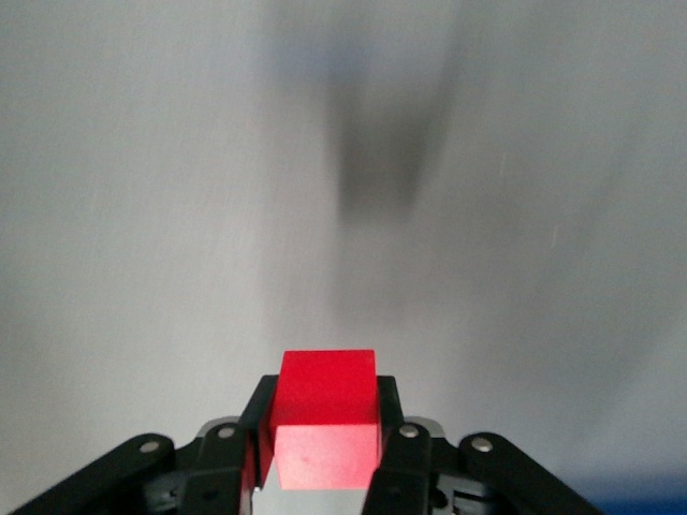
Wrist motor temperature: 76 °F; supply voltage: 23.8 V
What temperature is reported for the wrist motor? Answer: The wrist motor temperature is 76 °F.
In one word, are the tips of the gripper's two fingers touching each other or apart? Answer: Apart
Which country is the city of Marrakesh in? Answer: Marrakesh is in Morocco.
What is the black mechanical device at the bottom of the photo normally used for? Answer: Gripping and moving objects
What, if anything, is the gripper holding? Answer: A red block
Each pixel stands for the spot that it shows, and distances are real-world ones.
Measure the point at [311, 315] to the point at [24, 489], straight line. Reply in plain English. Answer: 0.314 metres or so.
